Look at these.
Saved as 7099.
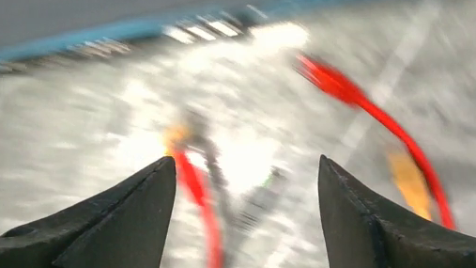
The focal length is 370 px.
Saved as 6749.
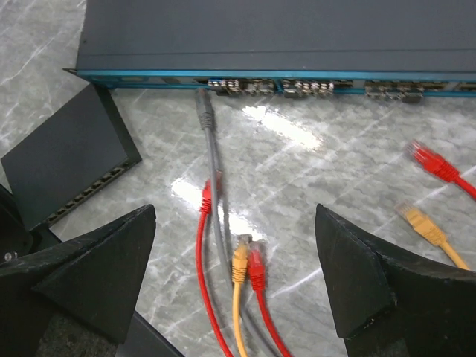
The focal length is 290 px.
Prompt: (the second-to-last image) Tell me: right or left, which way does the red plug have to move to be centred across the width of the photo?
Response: Left.

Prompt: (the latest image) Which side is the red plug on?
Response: Right.

